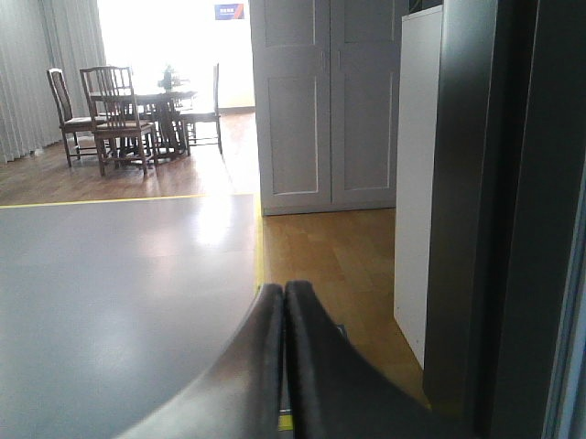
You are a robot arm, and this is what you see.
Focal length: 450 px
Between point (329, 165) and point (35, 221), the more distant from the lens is point (35, 221).
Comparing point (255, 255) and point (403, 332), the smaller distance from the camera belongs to point (403, 332).
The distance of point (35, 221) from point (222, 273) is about 5 ft.
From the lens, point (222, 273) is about 7 ft away.
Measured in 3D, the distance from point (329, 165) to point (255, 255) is 2 ft.
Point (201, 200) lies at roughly 10 ft from the camera.
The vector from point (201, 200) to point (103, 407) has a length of 6 ft.
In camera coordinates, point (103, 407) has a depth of 5 ft.
